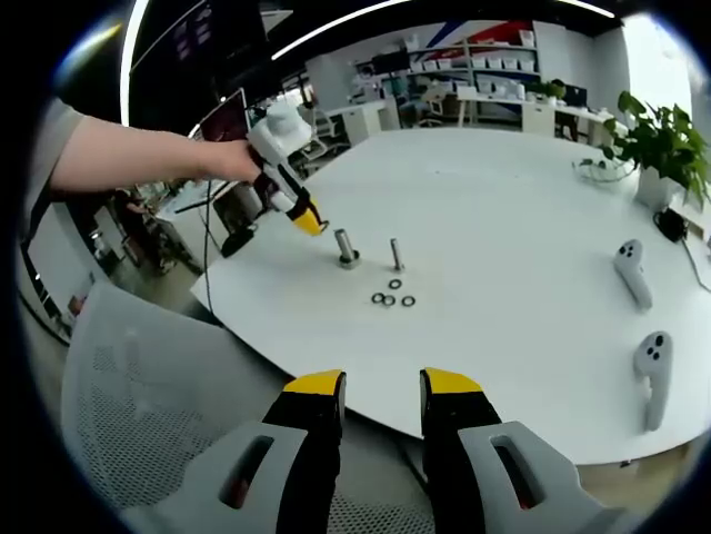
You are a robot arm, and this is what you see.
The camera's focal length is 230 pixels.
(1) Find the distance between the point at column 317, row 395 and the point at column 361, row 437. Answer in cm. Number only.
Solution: 18.2
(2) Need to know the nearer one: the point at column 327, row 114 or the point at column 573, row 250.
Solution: point at column 573, row 250
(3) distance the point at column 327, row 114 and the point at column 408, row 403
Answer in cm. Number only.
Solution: 416.0
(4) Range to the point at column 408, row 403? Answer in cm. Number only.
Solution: 22.0
